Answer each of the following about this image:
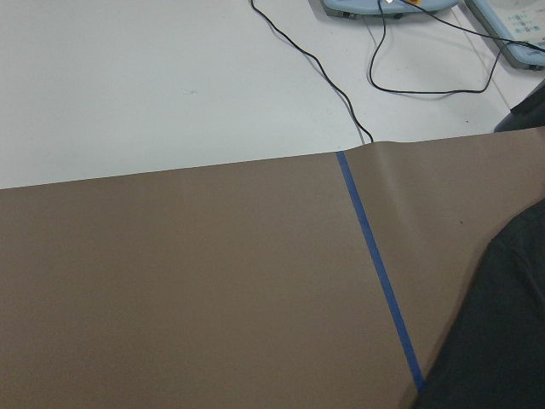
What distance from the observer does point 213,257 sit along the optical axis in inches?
15.85

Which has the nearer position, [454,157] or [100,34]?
[454,157]

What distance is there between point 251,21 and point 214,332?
1.851 ft

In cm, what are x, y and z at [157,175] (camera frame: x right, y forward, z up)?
(-12.7, 43.3, 3.5)

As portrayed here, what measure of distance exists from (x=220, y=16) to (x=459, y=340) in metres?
0.629

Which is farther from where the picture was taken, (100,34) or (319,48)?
(319,48)

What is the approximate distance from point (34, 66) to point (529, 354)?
74.3 cm

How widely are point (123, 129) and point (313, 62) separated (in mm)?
340

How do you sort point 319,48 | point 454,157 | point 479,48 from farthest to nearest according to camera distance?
point 479,48
point 319,48
point 454,157

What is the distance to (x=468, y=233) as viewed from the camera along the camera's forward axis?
46.3 centimetres

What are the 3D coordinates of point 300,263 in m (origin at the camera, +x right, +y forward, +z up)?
(0.028, 0.414, -0.059)

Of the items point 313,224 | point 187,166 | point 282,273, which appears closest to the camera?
point 282,273

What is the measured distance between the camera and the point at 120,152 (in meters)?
0.552

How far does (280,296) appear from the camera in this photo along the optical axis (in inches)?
15.59

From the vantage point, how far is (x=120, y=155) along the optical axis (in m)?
0.550

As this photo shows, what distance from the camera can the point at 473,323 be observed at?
410 mm

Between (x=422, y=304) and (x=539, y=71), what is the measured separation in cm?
63.5

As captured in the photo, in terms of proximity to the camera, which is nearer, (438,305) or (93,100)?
(438,305)

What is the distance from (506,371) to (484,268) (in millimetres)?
106

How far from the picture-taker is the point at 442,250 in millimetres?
448

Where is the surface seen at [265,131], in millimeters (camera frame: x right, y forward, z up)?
(-12, 608, 115)

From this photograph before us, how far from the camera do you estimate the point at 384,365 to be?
38.2 centimetres

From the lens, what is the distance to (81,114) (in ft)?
1.867
